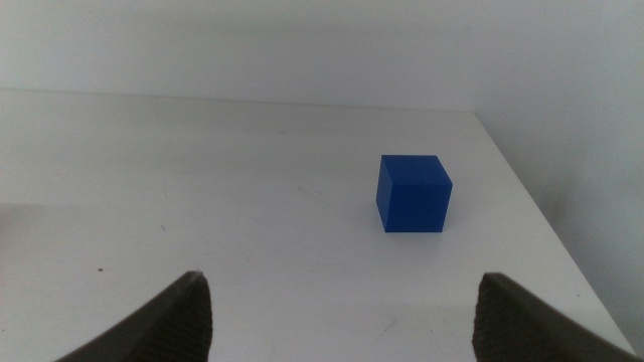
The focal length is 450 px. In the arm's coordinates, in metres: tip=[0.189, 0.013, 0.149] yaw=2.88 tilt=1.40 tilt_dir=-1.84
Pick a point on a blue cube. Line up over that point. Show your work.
Blue cube: at (415, 182)
Going straight down, the gripper lands: below the picture
Error right in the picture ≈ 0.076 m
Error up in the picture ≈ 0.241 m
Picture right, in the arm's axes = (cos(yaw), sin(yaw)) = (cos(2.88), sin(2.88)) = (-0.966, 0.259)
Picture up, in the arm's axes = (-sin(yaw), cos(yaw)) = (-0.259, -0.966)
Move = error right × picture right + error up × picture up = 0.076 × (-0.966, 0.259) + 0.241 × (-0.259, -0.966) = (-0.136, -0.213) m
New position = tip + move = (0.189, 0.013) + (-0.136, -0.213) = (0.053, -0.200) m
Distance to move = √((-0.136)² + (-0.213)²) = 0.253 m
Lined up before the move (within 0.02 m)? 0.253 ≥ 0.02, so no
